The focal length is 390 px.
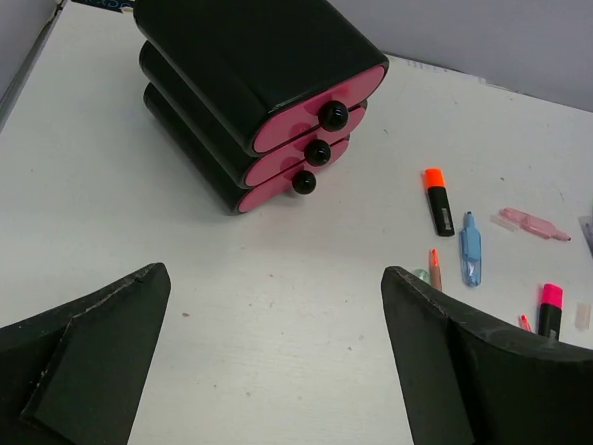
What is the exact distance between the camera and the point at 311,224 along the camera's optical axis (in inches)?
19.97

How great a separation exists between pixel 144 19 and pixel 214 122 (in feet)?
0.391

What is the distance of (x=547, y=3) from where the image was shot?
0.651 metres

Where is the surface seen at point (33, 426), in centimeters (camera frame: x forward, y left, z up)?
(7.2, 5.0, -3.9)

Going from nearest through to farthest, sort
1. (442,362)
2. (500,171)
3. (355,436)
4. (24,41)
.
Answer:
(442,362), (355,436), (24,41), (500,171)

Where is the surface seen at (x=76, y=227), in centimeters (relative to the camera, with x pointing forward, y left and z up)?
(42.9, 24.5, -0.6)

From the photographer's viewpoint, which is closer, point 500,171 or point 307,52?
point 307,52

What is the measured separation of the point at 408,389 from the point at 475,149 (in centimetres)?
62.0

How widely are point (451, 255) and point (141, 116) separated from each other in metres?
0.459

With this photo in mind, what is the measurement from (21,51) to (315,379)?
0.591 m

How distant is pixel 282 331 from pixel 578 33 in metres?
0.726

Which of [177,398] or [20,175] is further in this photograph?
[20,175]

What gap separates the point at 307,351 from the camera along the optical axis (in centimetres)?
43.1

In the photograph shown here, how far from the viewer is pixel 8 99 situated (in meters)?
0.498

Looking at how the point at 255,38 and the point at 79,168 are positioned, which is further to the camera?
the point at 79,168

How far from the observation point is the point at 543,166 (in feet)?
2.224

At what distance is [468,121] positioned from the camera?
0.683 metres

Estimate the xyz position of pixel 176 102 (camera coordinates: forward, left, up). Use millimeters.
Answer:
(418, 128, 128)

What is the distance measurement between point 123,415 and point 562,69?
36.31 inches

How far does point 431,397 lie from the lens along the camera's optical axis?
0.327 ft

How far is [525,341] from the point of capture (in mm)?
77

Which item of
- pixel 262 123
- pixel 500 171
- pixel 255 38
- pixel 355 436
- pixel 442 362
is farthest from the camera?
pixel 500 171

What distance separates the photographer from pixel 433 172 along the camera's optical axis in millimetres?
586
